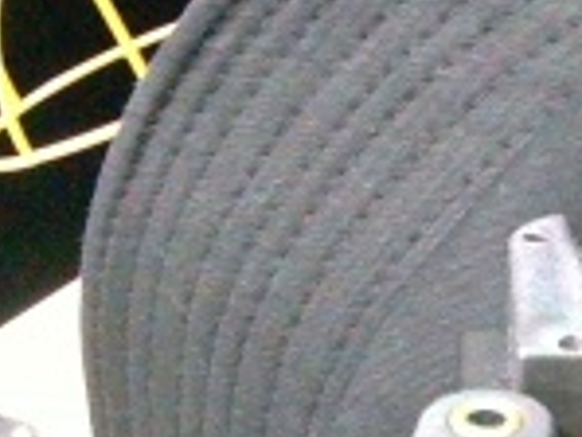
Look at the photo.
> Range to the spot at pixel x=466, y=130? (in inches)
5.2 inches.
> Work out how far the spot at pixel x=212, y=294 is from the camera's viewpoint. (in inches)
That's 6.4 inches.
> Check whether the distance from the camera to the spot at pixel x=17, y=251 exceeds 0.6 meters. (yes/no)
yes
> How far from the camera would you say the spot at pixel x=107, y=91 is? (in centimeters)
Its depth is about 135.6 centimeters.
